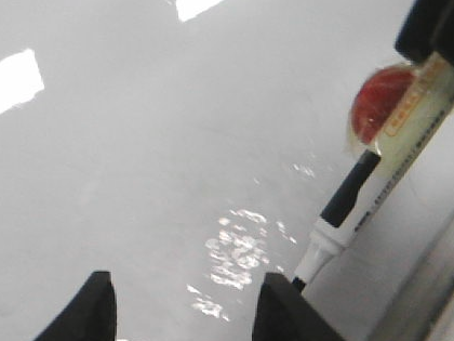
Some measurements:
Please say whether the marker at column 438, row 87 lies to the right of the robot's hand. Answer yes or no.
yes

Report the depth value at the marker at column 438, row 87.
about 17 centimeters

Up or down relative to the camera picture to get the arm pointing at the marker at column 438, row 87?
up

